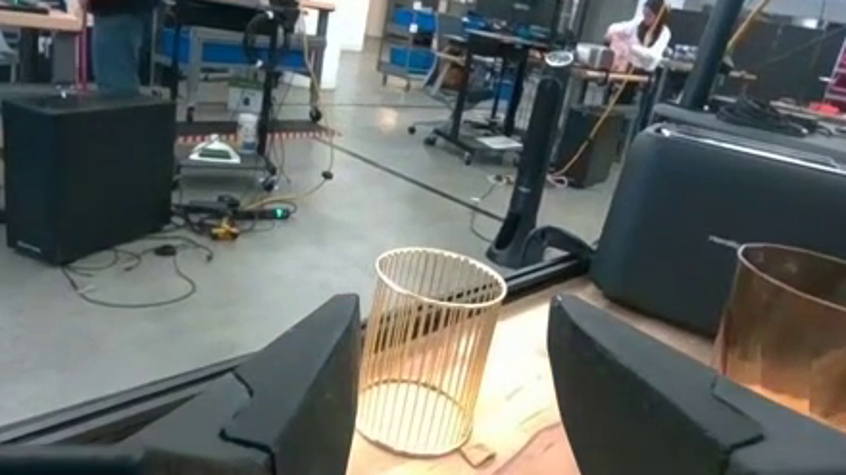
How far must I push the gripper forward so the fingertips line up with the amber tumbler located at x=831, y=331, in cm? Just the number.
13.6
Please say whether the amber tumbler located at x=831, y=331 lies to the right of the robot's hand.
yes
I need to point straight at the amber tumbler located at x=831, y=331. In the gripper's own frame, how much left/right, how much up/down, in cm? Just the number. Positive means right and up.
17.5, -8.3
